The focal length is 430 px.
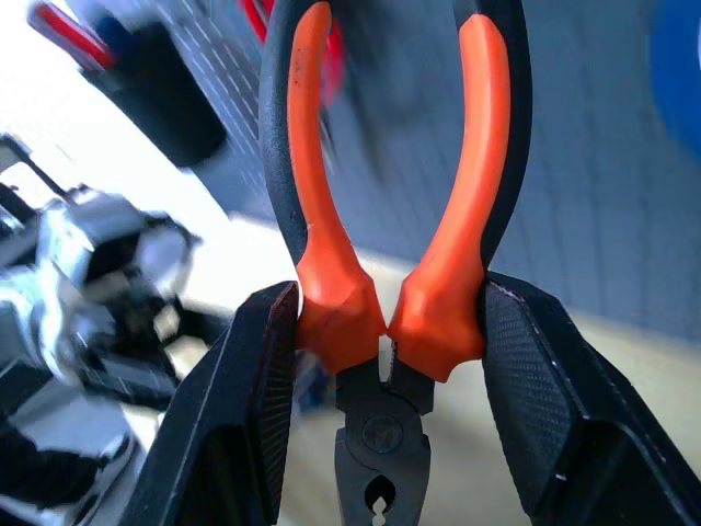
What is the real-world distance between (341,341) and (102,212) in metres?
0.178

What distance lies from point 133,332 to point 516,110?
0.238m

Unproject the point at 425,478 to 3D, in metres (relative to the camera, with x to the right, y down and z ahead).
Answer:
(0.017, 0.046, 0.091)

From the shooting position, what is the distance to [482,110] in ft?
0.282

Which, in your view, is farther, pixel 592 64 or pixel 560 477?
pixel 592 64

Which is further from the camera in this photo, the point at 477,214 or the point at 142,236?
the point at 142,236

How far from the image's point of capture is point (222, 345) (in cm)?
7.2

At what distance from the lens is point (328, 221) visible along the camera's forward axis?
90 mm

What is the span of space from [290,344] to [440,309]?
31 millimetres

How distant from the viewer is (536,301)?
0.076 metres

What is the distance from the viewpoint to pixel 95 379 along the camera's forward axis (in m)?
0.242

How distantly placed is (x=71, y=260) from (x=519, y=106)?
0.218m

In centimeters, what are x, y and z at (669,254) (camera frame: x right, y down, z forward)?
(18.2, -0.4, 23.7)

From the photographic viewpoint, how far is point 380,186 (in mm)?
370

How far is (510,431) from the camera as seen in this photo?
78 mm

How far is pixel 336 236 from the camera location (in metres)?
0.089

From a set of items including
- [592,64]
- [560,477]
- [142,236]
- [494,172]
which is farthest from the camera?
[142,236]

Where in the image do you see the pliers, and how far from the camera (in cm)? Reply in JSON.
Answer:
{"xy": [342, 312], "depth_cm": 8.7}
